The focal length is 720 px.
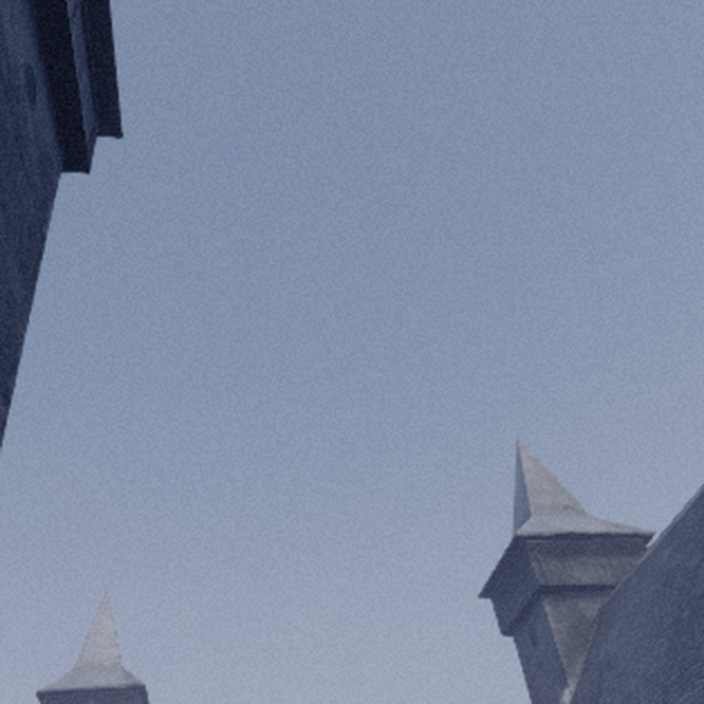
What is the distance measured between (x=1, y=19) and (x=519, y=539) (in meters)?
21.0

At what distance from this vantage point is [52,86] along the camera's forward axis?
8.61 meters

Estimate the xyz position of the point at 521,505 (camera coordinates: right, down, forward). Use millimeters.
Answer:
(5777, 5361, 26549)

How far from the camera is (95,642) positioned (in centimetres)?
3156

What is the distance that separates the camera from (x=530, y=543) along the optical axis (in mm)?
23463

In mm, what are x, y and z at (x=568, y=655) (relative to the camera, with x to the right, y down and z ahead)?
(5982, 8607, 21717)

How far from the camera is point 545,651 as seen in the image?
2256cm

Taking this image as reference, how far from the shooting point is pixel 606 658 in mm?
19336

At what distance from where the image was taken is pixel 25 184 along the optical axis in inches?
290

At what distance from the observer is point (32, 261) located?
7.61 m

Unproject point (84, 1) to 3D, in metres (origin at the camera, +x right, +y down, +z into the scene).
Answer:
(-3.65, -4.76, 9.16)

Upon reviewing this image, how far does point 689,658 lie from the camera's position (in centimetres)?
1380

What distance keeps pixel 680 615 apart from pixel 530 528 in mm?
8572

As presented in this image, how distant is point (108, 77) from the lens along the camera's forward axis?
10130 mm
